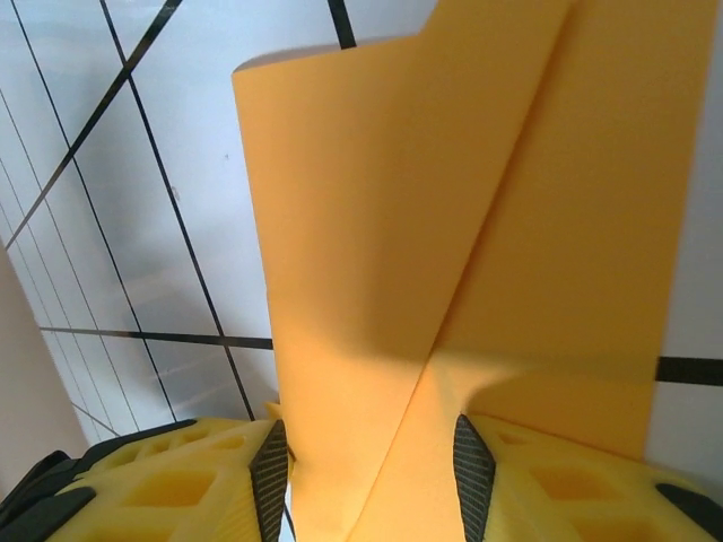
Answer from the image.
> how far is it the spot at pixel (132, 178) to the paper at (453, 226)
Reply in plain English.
Measured in 3D, the distance from the spot at pixel (132, 178) to the paper at (453, 226) is 15.0 cm.
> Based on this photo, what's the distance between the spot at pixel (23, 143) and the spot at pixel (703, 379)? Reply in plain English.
The straight-line distance between the spot at pixel (23, 143) and the spot at pixel (703, 379) is 36.8 cm.
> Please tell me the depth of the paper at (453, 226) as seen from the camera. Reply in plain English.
The distance between the lens and the paper at (453, 226) is 8.0 cm.
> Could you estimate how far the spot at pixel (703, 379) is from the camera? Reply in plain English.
The camera's distance to the spot at pixel (703, 379) comes out to 6.1 cm.
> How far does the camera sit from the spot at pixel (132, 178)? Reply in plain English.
Measured from the camera, the spot at pixel (132, 178) is 17.9 cm away.
